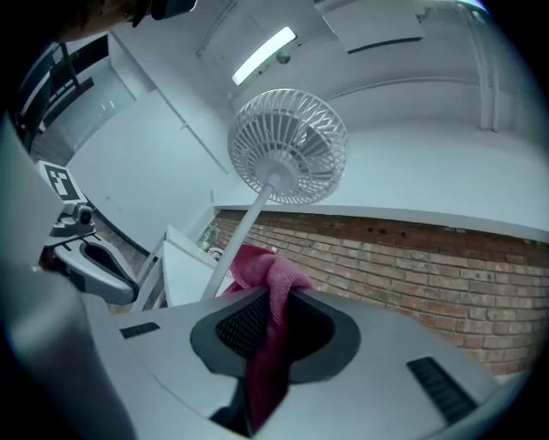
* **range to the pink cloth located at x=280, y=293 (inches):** 3.5
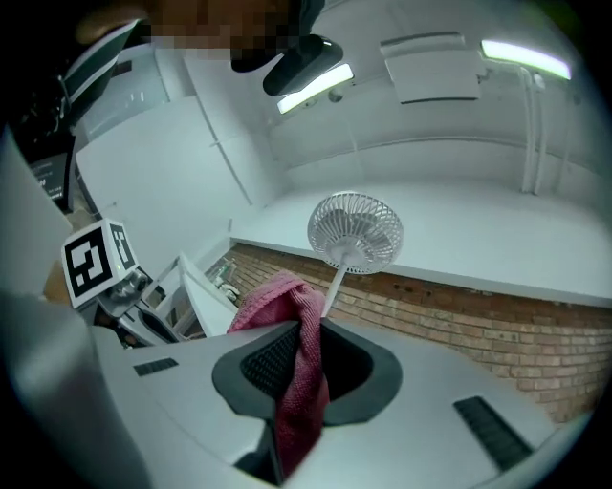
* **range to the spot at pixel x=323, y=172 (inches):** 94.5
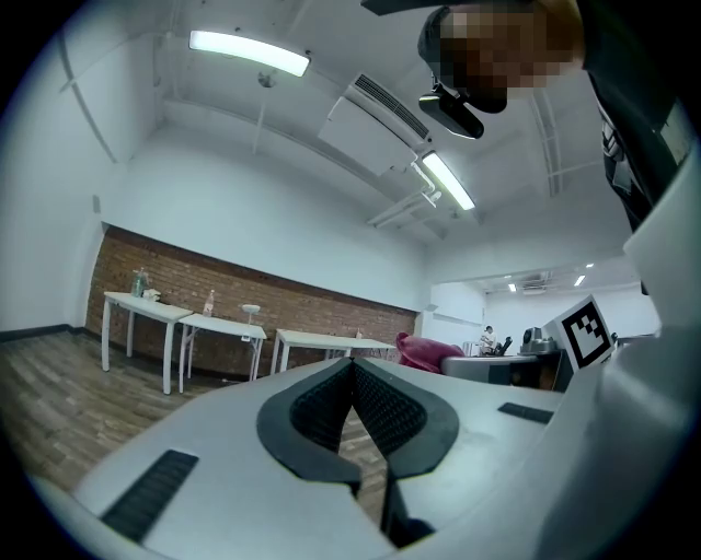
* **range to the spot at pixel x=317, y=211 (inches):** 93.9
